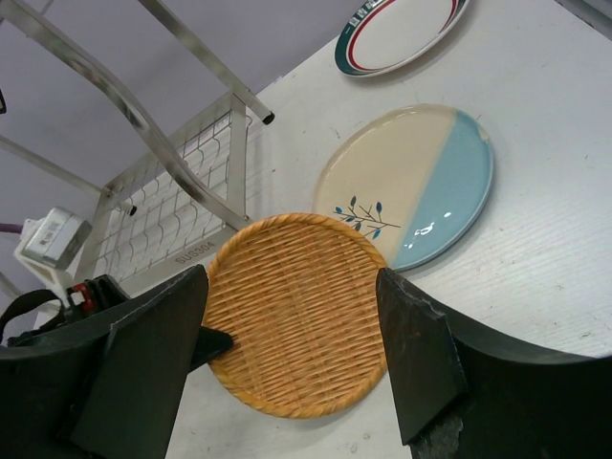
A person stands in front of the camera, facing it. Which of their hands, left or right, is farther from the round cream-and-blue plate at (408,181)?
Right

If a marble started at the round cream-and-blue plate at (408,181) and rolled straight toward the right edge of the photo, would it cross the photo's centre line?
No

